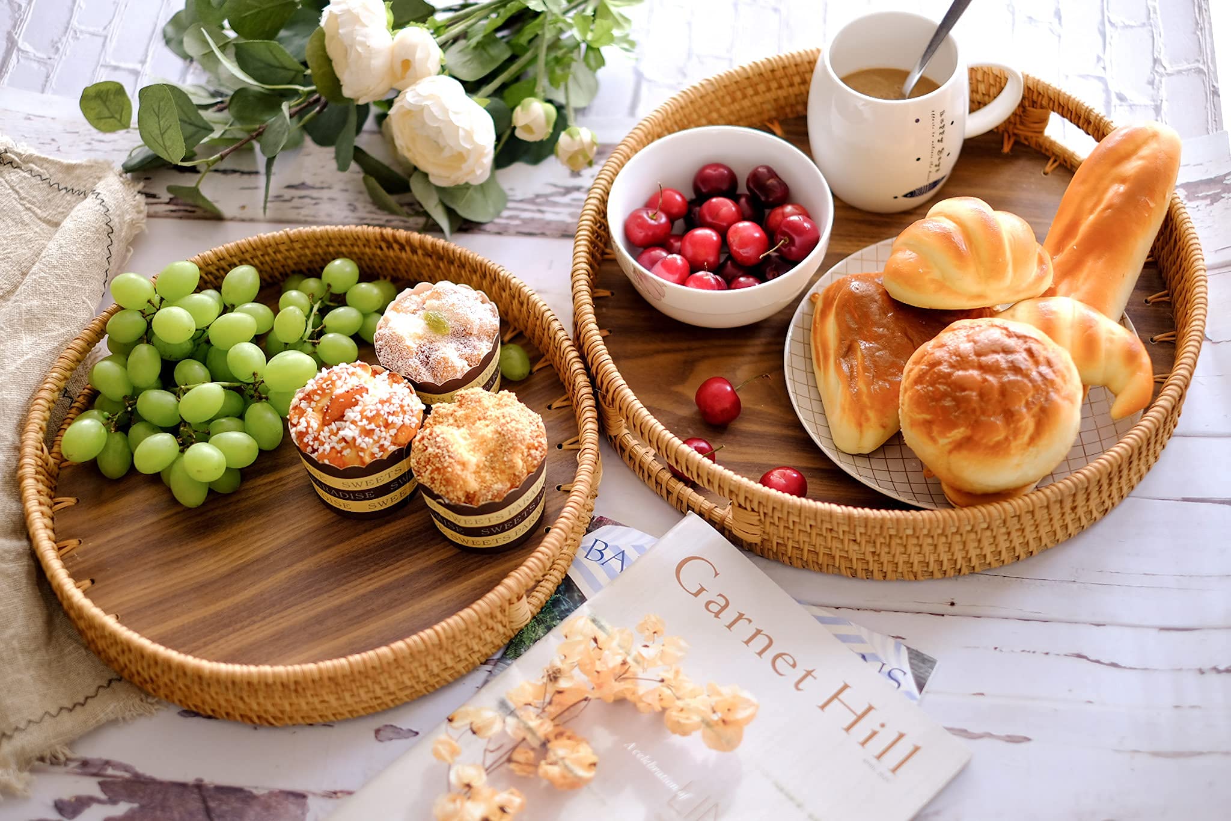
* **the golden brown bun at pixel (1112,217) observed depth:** 77.7 centimetres
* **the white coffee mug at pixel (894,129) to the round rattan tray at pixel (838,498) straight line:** 21.4 centimetres
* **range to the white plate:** 77.3 centimetres
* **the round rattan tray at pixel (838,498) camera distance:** 76.8 centimetres
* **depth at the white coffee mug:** 81.5 centimetres
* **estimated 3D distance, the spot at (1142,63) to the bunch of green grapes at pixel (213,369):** 63.5 centimetres
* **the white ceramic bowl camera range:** 86.4 centimetres
